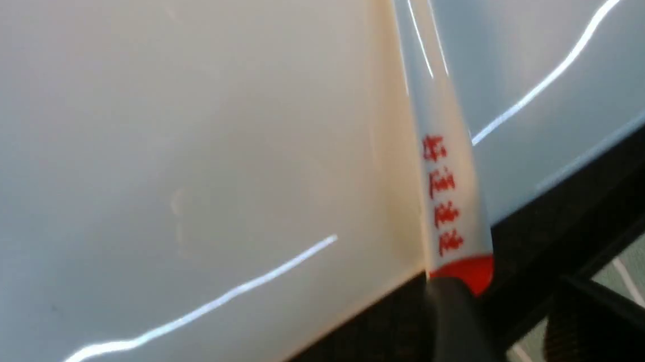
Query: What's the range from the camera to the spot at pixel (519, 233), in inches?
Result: approximately 6.7 inches
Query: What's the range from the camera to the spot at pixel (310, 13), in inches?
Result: approximately 5.2 inches
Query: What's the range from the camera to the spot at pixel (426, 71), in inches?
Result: approximately 5.0 inches
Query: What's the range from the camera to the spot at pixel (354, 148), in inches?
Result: approximately 5.4 inches
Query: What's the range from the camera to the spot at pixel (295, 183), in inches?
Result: approximately 5.6 inches
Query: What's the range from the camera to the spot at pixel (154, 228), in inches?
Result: approximately 5.4 inches
